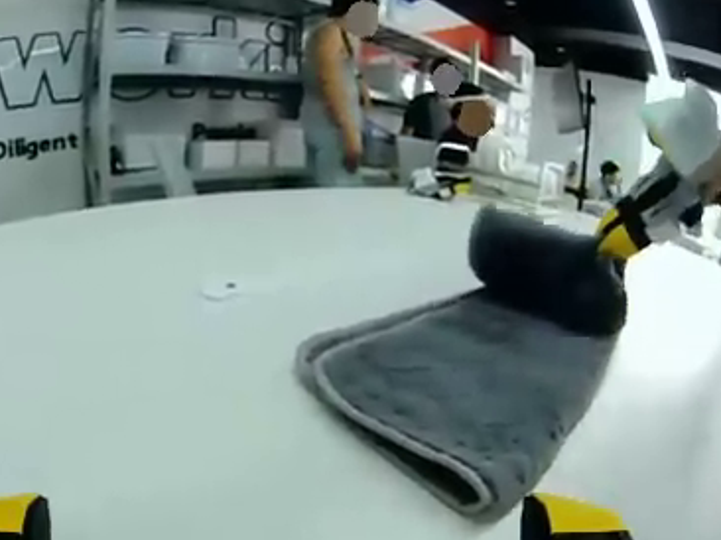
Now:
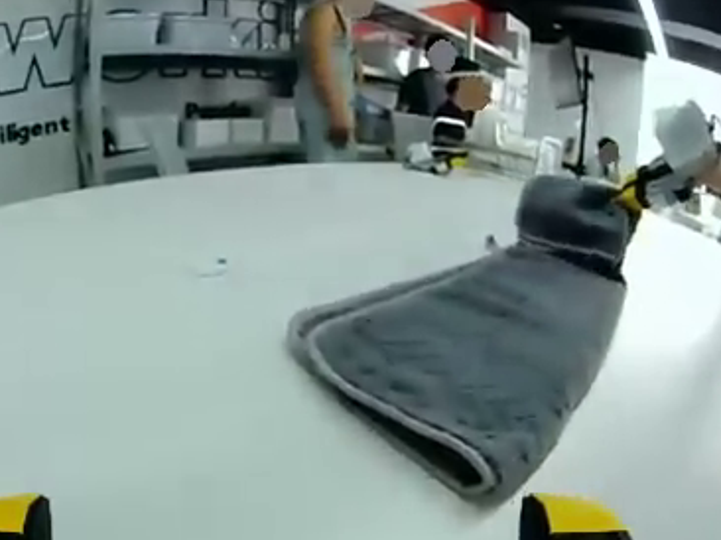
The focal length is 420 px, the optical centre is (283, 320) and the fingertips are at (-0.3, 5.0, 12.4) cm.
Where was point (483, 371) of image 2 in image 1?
[482, 396]
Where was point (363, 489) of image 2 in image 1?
[366, 507]
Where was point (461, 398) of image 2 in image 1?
[461, 422]
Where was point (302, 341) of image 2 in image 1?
[309, 367]
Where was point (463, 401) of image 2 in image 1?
[463, 424]
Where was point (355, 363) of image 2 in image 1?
[360, 388]
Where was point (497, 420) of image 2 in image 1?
[495, 442]
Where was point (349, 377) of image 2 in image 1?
[354, 402]
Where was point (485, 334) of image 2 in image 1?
[484, 360]
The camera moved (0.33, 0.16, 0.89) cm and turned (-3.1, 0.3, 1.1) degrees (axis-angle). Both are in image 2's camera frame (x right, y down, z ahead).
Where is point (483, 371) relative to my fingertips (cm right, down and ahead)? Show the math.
Match in image 1: (482, 396)
Lens distortion: too large to triangulate
Estimated depth ≈ 22.1 cm
Right of the camera ≈ 11.5 cm
Down from the camera ≈ 2.9 cm
Offset = (right, down, depth) - fingertips = (11.5, 2.9, 22.1) - (-0.3, 5.0, 12.4) = (11.8, -2.1, 9.7) cm
Would closing now pinch that exact spot? no
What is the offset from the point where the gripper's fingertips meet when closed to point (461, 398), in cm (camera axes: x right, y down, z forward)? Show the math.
Match in image 1: (461, 422)
Lens distortion: too large to triangulate
Estimated depth ≈ 19.9 cm
Right of the camera ≈ 9.2 cm
Down from the camera ≈ 4.0 cm
Offset = (right, down, depth) - fingertips = (9.2, 4.0, 19.9) - (-0.3, 5.0, 12.4) = (9.5, -1.0, 7.5) cm
Would closing now pinch that exact spot? no
